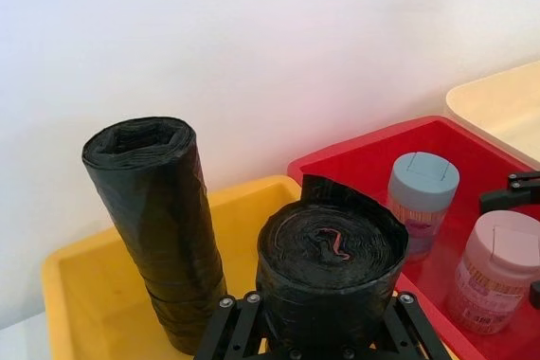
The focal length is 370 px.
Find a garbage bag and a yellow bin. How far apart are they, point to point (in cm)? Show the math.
Garbage bag: pixel (328, 252), depth ≈ 12.2 cm
Yellow bin: pixel (75, 313), depth ≈ 22.6 cm
Difference in the image plane ≈ 15.4 cm
Depth difference = 22.6 - 12.2 = 10.4 cm
Straight-line distance = √(difference in the image plane² + depth difference²) = √(15.4² + 10.4²) = 18.6 cm
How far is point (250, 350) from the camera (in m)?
0.133
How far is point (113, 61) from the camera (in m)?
0.215
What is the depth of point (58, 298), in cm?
21.5
